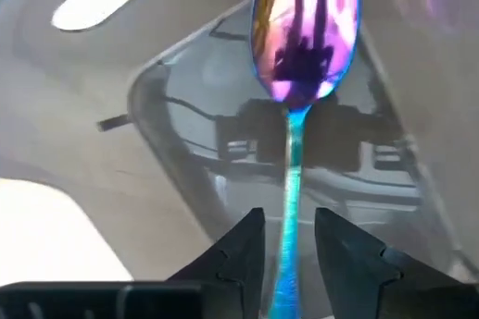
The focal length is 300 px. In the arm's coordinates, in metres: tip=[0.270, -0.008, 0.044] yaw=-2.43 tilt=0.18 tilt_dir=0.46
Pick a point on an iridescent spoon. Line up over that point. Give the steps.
Iridescent spoon: pixel (306, 28)
Going straight down, the gripper lands at: (304, 167)
Offset right in the image ≈ 0.000 m
Offset up in the image ≈ 0.067 m
Image right, in the arm's axes = (cos(yaw), sin(yaw)) = (cos(-2.43), sin(-2.43)) = (-0.757, -0.653)
Image up, in the arm's axes = (-sin(yaw), cos(yaw)) = (0.653, -0.757)
Move = offset right * image right + offset up * image up = 0.000 * (-0.757, -0.653) + 0.067 * (0.653, -0.757) = (0.044, -0.051) m
Goal = tip + move = (0.270, -0.008) + (0.044, -0.051) = (0.314, -0.059) m
Distance to move = sqrt(0.044^2 + (-0.051)^2) = 0.067 m
Lined up before moving (within 0.02 m)? 0.067 >= 0.02, so no
